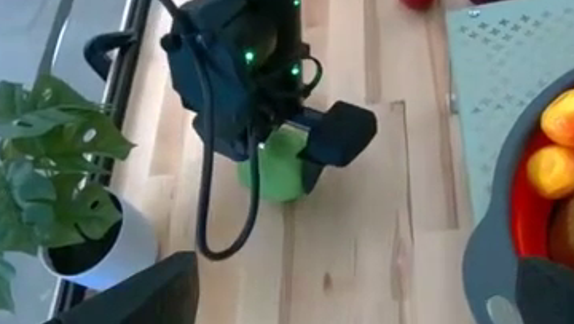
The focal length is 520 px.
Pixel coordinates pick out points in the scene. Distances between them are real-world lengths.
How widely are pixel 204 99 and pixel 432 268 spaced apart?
259 mm

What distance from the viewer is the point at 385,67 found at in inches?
23.31

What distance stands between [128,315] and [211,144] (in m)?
0.325

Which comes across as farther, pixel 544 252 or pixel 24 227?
pixel 24 227

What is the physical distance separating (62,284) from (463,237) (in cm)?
42.5

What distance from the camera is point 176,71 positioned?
367 mm

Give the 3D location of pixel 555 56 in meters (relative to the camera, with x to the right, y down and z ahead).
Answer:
(0.201, -0.079, 0.377)

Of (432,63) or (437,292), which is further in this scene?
(432,63)

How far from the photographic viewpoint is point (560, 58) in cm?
37.6

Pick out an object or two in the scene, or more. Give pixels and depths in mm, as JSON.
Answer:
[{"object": "green ball", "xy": [279, 165], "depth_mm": 491}]

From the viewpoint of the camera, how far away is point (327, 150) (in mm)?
431

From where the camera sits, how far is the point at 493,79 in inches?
15.18

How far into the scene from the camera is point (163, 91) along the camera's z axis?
683 mm

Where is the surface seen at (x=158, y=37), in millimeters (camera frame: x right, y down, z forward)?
(-177, -172, 735)

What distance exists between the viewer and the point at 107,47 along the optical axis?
2.368 feet

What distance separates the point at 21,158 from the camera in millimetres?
393

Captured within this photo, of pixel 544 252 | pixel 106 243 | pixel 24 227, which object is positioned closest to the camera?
pixel 544 252

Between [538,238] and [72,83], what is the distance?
2.074m
